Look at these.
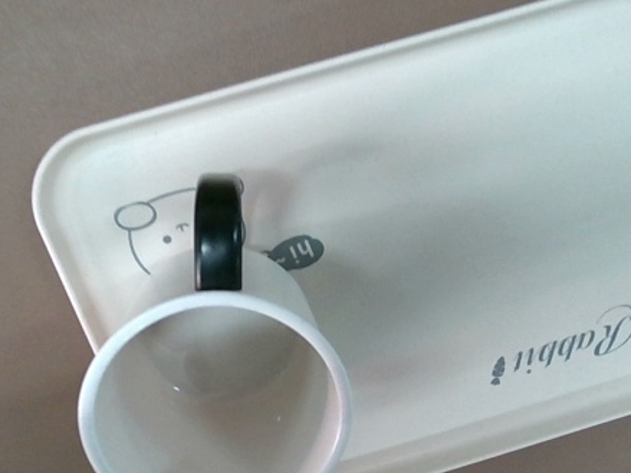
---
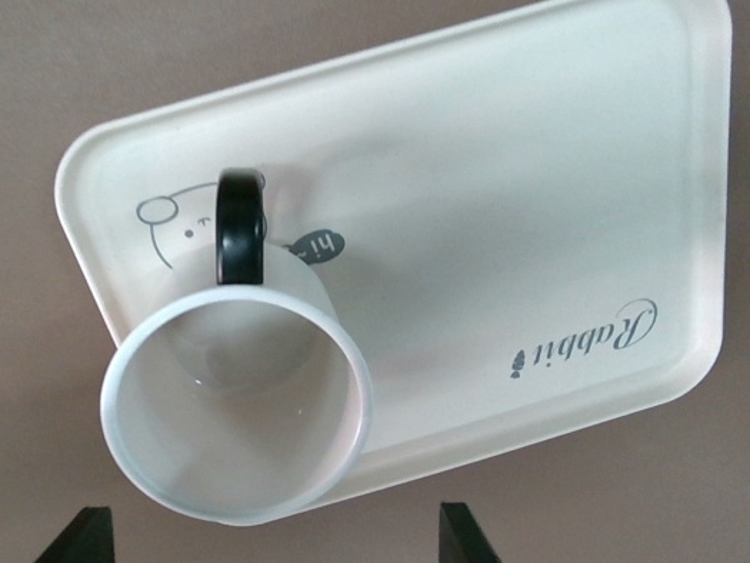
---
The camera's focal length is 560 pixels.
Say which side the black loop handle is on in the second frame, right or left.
left

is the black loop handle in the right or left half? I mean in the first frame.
left

